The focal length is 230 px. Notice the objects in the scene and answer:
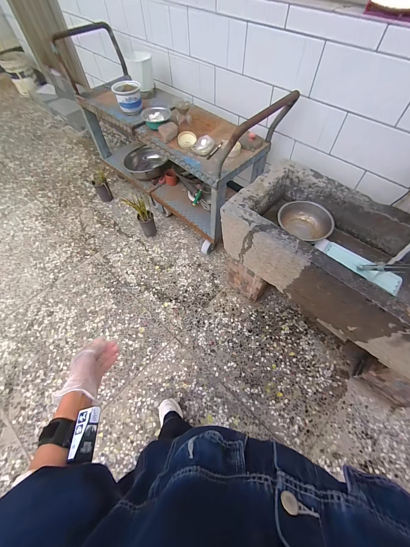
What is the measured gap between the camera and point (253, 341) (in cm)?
140.9

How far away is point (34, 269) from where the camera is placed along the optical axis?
1724mm

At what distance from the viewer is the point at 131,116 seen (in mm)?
1430

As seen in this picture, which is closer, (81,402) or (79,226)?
(81,402)

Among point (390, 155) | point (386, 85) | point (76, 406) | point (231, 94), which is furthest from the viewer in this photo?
point (231, 94)

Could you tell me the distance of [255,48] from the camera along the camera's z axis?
1.117 metres

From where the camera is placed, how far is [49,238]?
1.880m

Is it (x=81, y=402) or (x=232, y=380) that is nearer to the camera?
(x=81, y=402)

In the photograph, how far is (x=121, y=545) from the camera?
0.659 ft

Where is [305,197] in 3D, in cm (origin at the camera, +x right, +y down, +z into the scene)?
(49.4, -37.1, 114.5)

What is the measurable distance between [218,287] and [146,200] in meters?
0.793

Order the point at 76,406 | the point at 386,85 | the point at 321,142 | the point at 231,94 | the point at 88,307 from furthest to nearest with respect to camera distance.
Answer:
1. the point at 88,307
2. the point at 231,94
3. the point at 321,142
4. the point at 386,85
5. the point at 76,406

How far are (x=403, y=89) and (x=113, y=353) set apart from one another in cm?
132.3

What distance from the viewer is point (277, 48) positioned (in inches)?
41.46

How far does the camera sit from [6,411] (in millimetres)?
1232

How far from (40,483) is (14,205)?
248.4 centimetres

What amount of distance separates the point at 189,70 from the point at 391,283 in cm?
162.2

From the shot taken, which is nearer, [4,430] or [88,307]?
[4,430]

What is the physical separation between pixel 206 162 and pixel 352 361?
4.507 ft

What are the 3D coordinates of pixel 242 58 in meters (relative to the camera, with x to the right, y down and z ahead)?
(0.190, -1.089, 1.185)

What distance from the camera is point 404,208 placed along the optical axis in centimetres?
100.9

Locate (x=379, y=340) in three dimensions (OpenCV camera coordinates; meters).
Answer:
(0.688, 0.265, 0.913)

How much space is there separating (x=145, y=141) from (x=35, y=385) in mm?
1493
